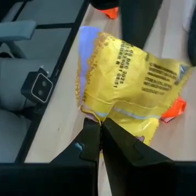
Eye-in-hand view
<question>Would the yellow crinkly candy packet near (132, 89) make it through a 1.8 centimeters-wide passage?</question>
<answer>Nope</answer>
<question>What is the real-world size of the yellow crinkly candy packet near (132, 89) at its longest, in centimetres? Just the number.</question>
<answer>6.3</answer>
